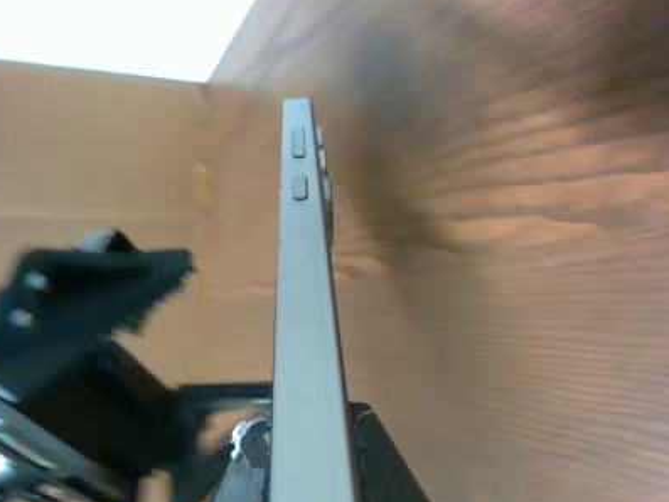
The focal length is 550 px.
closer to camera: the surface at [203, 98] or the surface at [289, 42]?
the surface at [289, 42]
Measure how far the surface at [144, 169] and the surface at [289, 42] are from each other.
359 millimetres
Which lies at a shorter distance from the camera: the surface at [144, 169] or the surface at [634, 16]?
the surface at [634, 16]
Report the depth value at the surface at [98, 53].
745 millimetres
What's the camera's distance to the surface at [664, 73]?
211 millimetres
